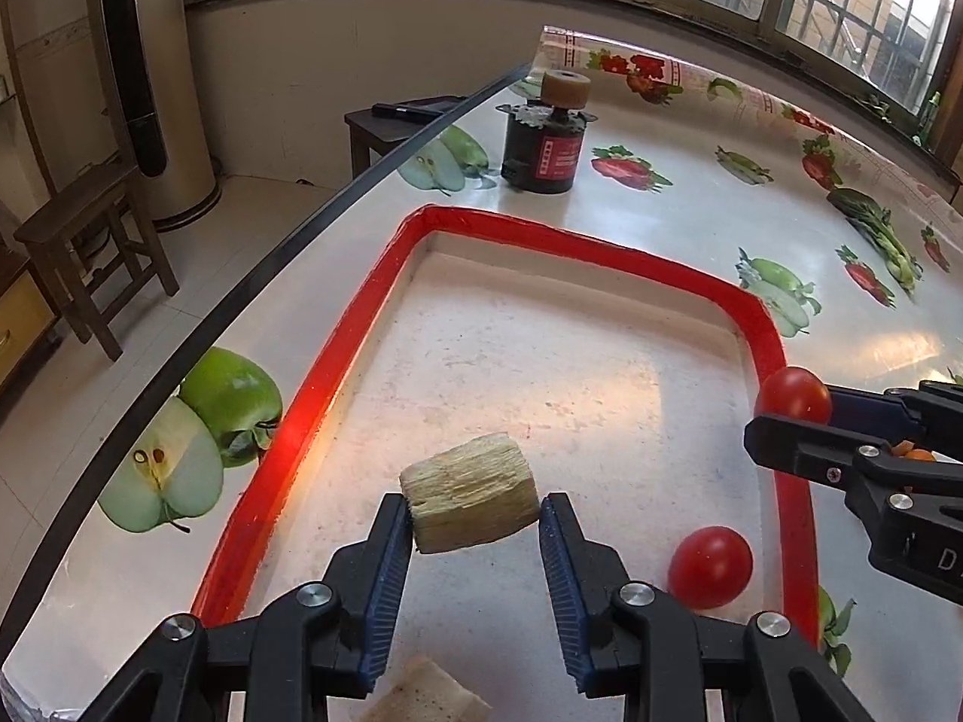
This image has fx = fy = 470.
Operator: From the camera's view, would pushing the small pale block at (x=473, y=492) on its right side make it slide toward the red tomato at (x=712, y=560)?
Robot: no
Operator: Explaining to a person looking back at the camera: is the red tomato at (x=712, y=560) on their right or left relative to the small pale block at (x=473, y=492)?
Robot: left
